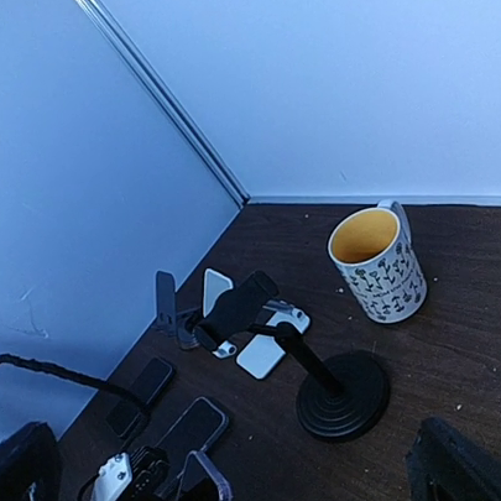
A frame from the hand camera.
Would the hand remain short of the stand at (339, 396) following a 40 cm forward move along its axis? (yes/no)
no

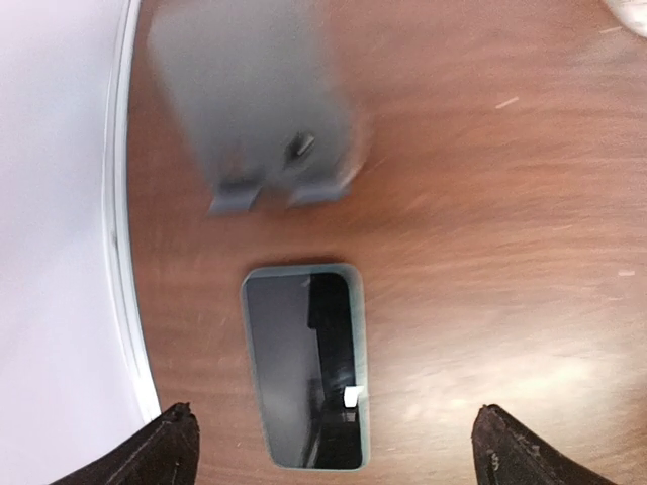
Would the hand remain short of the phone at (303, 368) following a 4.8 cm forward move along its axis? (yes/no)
yes

